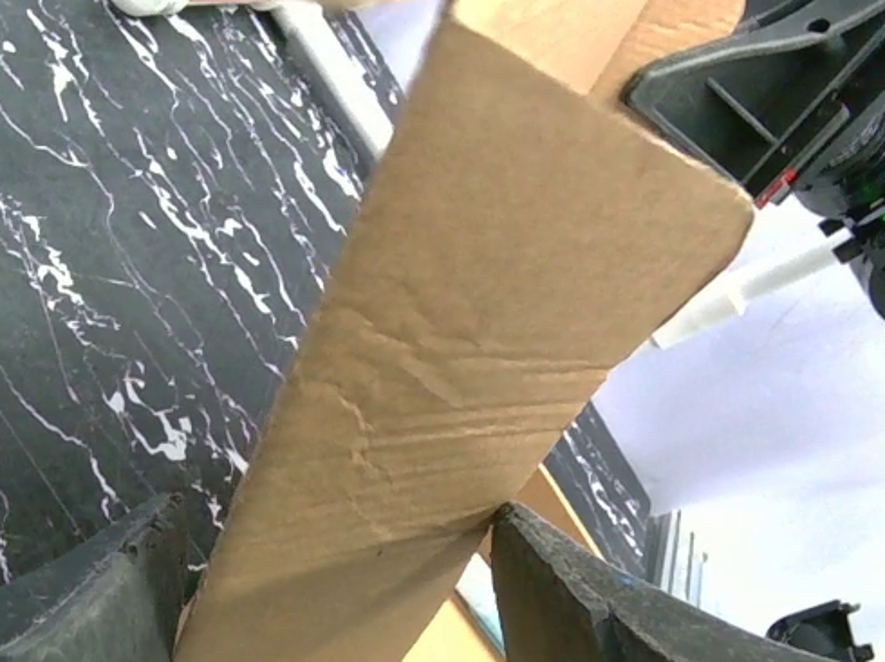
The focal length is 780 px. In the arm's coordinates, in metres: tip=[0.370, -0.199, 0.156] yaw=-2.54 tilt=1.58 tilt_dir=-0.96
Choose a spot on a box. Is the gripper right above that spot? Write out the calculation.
Box: pixel (540, 233)
Going straight down, the gripper lands at: (336, 513)
Error right in the image ≈ -0.031 m (as if seen from straight overhead; perspective puts the point's pixel right of the landing spot)
Error up in the image ≈ -0.003 m
Image right, in the arm's axes = (cos(yaw), sin(yaw)) = (cos(-2.54), sin(-2.54)) = (-0.824, -0.566)
Image up, in the arm's axes = (-sin(yaw), cos(yaw)) = (0.566, -0.824)
Move = error right × image right + error up × image up = -0.031 × (-0.824, -0.566) + (-0.003) × (0.566, -0.824) = (0.024, 0.020) m
Goal = tip + move = (0.370, -0.199) + (0.024, 0.020) = (0.394, -0.179) m
Distance to move = √(0.024² + 0.020²) = 0.031 m
Lined up (within 0.02 m)? 0.031 ≥ 0.02, so no
